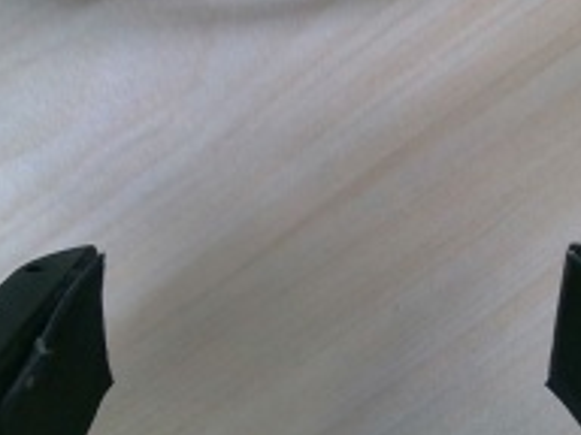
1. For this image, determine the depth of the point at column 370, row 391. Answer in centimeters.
about 16.3 centimeters
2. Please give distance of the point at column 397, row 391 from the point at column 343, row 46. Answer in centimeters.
about 8.6 centimeters
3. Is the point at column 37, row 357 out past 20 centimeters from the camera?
no
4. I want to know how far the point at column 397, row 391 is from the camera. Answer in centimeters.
about 16.5 centimeters
